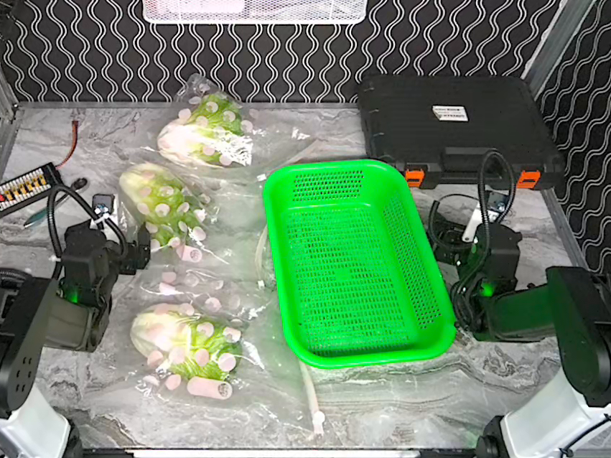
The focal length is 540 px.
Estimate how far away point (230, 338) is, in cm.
78.3
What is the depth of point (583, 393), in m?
0.492
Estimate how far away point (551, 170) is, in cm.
102.5
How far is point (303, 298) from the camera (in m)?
0.930
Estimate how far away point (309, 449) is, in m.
0.791
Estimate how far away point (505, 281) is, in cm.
75.6
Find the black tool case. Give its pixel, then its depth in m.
(442, 131), 1.101 m
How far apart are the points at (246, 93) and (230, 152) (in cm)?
22.6
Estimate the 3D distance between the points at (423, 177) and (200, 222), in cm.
44.5
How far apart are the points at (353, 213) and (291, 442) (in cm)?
42.9
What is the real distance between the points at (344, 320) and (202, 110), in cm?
49.2
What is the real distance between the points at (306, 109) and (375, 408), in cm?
65.7
